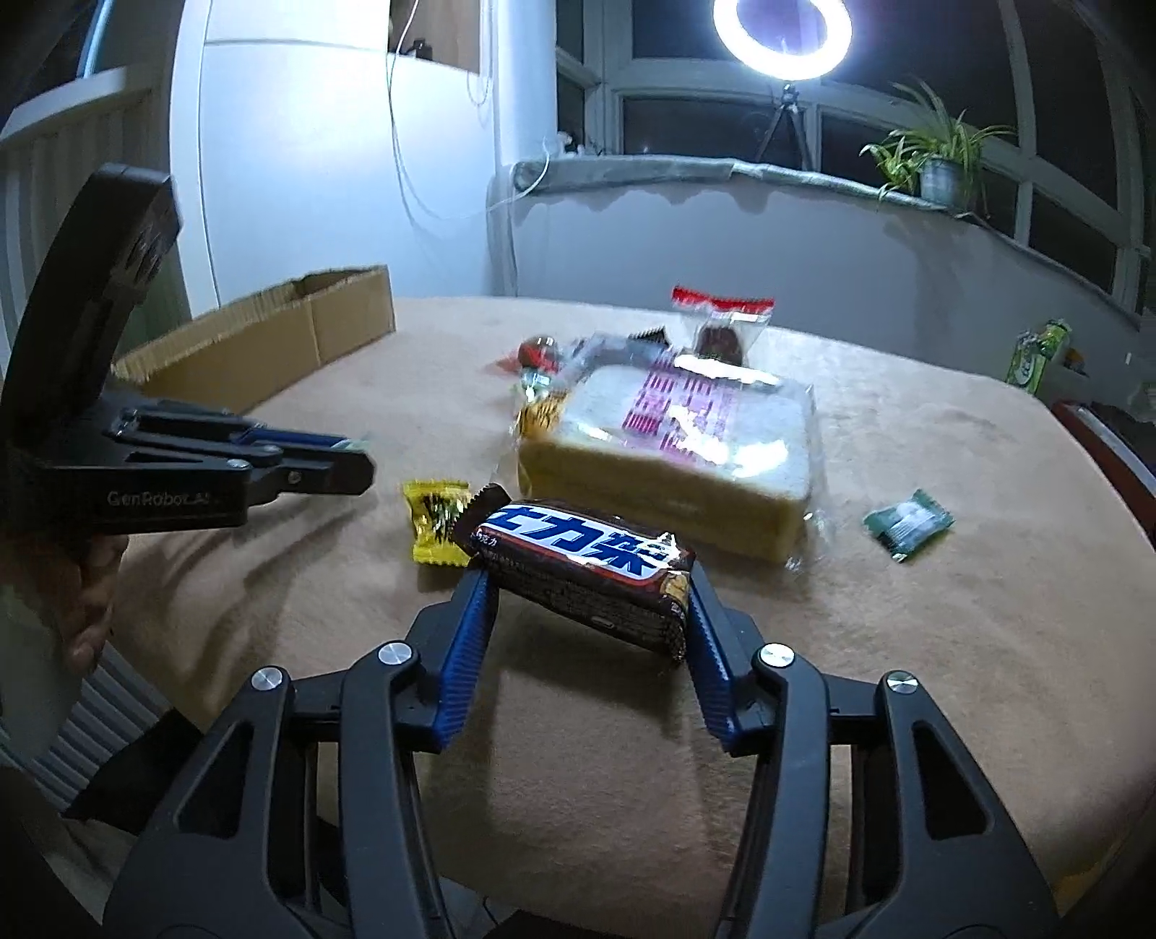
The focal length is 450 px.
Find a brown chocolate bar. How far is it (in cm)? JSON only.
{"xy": [581, 570], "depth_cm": 10.1}
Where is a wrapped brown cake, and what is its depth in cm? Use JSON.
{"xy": [718, 325], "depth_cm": 21.7}
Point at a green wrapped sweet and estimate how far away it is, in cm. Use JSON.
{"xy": [908, 523], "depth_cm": 14.7}
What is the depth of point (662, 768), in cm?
8.8
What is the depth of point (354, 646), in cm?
11.5
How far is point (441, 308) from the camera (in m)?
0.444
